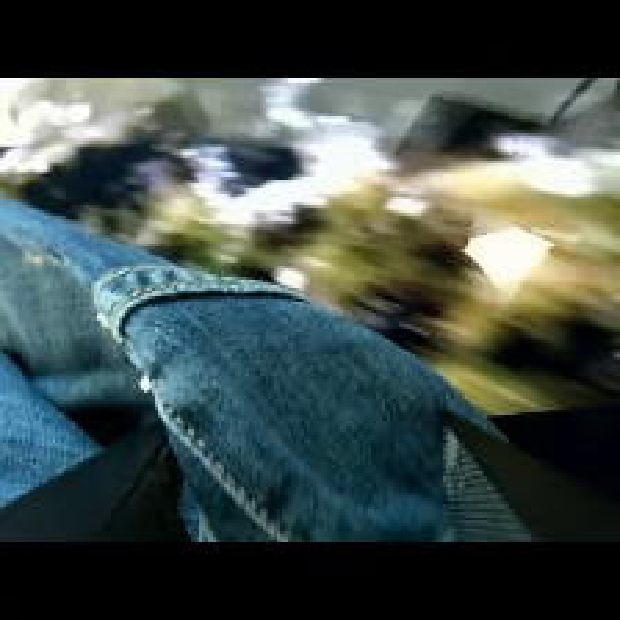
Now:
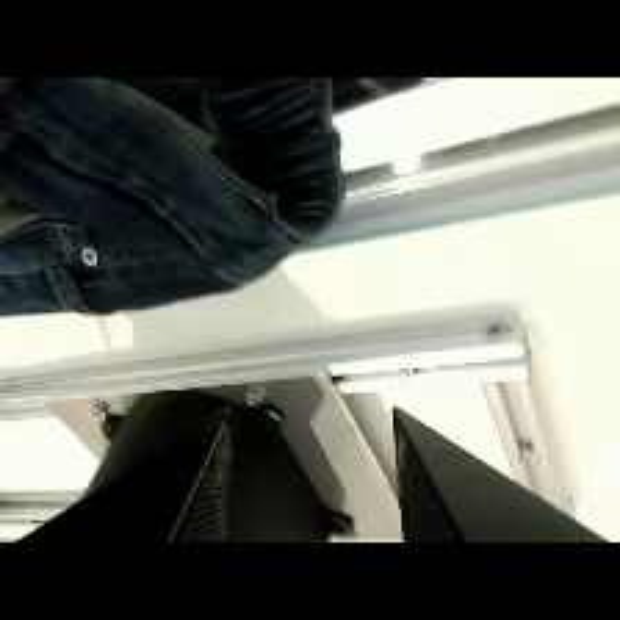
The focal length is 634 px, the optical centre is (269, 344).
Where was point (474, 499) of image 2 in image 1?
on the gripper
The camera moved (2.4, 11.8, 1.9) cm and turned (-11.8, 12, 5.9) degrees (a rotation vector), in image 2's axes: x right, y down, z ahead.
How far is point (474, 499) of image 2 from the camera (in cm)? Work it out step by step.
In image 1: it moves with the camera, so can't triangulate
Depth: about 12.4 cm
